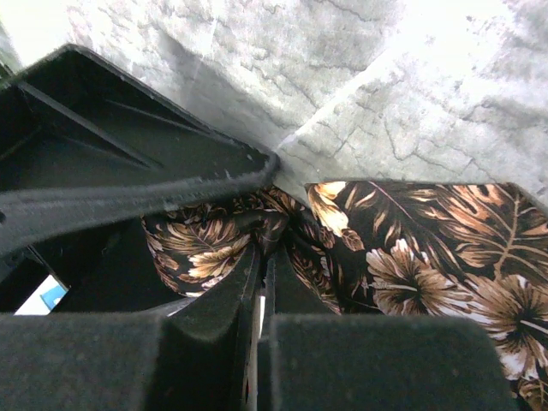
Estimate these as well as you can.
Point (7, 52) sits 40.8 centimetres from the camera.
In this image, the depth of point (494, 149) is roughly 6.8 centimetres.
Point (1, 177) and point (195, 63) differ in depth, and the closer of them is point (1, 177).
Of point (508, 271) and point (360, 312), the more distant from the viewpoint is point (360, 312).
